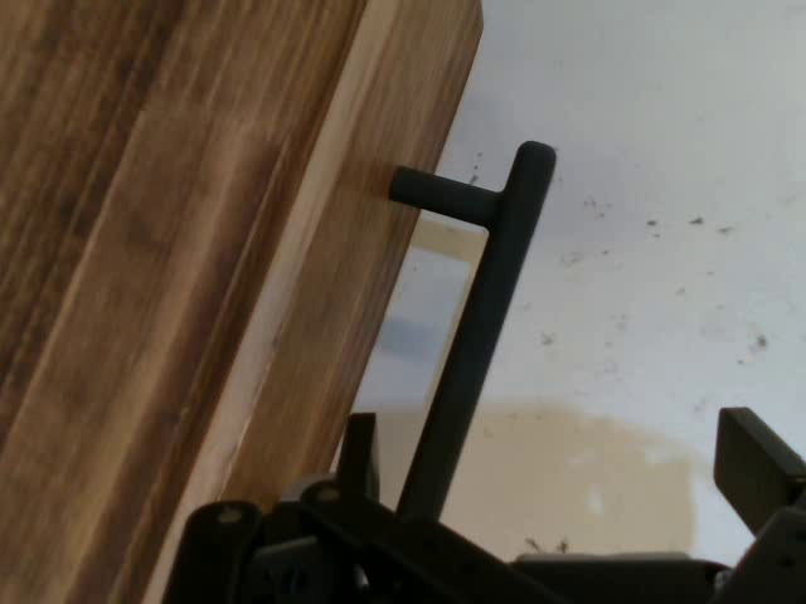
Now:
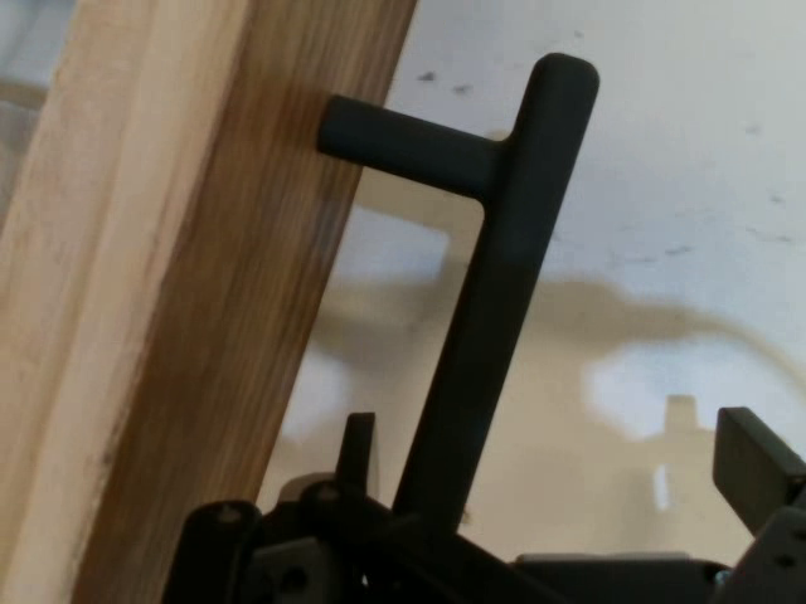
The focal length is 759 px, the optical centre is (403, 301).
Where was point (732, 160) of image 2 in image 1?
out of view
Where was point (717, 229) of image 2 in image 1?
out of view
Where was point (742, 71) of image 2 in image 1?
out of view
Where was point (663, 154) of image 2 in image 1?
out of view
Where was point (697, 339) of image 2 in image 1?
out of view
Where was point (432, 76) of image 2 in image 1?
[704, 221]
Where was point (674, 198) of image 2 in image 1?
out of view
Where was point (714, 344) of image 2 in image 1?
out of view
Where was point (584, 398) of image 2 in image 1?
out of view
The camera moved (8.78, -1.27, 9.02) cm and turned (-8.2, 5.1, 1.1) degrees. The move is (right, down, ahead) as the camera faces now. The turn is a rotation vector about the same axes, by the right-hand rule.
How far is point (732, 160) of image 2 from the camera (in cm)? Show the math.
Match in image 1: out of view, so can't triangulate
Depth by eye ≈ 22.4 cm
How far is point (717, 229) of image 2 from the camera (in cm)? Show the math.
Match in image 1: out of view, so can't triangulate
Depth by eye ≈ 22.3 cm
